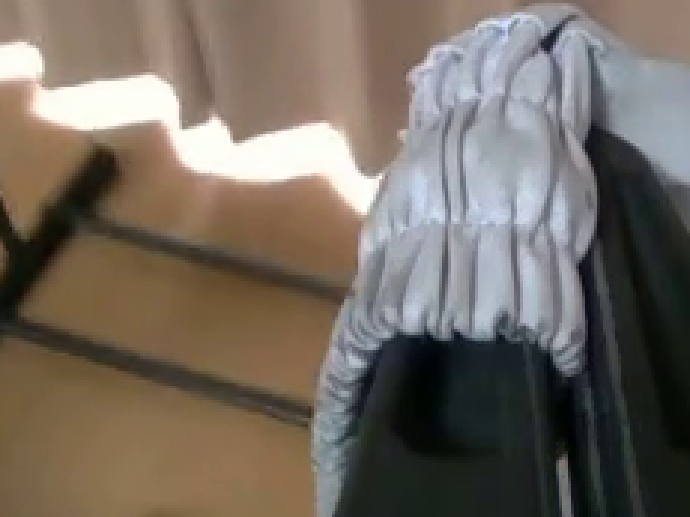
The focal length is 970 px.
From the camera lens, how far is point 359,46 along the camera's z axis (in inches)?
42.36

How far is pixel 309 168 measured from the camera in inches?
46.69

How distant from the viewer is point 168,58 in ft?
3.88

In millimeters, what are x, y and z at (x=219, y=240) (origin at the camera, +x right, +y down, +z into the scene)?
(-135, -21, 1130)

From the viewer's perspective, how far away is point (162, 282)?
1.10 meters

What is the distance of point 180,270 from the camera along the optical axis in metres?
1.11

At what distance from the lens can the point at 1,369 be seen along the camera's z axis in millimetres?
1060

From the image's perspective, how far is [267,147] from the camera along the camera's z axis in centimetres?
121.1

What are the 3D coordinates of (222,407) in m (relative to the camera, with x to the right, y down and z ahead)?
(-0.117, 0.149, 1.015)

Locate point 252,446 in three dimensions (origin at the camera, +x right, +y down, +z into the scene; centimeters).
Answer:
(-8.4, 18.4, 98.6)

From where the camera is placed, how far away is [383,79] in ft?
3.64

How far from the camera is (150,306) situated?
1.08 meters
